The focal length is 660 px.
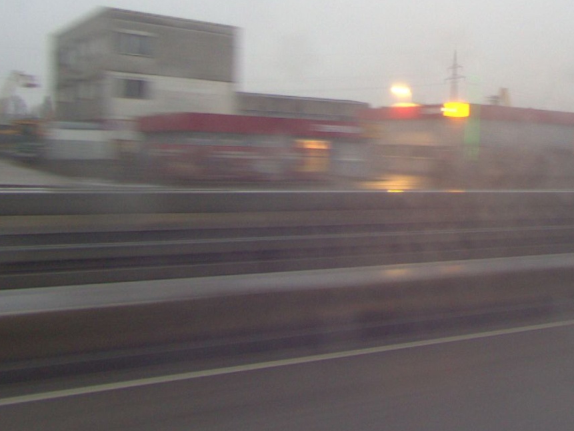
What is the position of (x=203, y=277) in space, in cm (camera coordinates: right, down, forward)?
(-71, 51, 605)

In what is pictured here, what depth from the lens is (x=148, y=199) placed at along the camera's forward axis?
19.8ft

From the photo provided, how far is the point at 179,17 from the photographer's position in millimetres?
54727

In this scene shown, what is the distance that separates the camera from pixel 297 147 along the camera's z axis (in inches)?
1377

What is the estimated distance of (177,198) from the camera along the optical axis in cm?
613

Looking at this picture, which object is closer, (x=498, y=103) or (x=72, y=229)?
(x=72, y=229)

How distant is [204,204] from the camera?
6227 millimetres

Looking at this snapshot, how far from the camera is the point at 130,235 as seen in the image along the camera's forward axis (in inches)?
254

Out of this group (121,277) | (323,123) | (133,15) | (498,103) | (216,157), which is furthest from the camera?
(133,15)

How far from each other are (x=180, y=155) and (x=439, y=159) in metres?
14.5

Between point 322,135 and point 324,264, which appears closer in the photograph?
point 324,264

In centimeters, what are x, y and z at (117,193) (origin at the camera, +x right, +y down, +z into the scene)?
(-141, -19, 591)

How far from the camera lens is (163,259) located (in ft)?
19.4

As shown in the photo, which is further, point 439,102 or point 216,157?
point 439,102

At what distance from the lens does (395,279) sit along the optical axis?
7141mm

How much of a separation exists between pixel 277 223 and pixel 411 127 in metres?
45.8

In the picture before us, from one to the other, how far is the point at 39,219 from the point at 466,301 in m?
4.07

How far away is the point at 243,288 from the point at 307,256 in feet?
4.77

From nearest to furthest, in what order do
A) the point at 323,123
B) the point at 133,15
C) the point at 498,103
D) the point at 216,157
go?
the point at 216,157 < the point at 323,123 < the point at 498,103 < the point at 133,15

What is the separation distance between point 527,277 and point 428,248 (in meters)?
2.00

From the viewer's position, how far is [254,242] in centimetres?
618

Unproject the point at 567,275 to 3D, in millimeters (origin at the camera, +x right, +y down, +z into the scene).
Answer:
(3583, 766, 8017)

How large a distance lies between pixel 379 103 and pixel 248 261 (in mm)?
50106
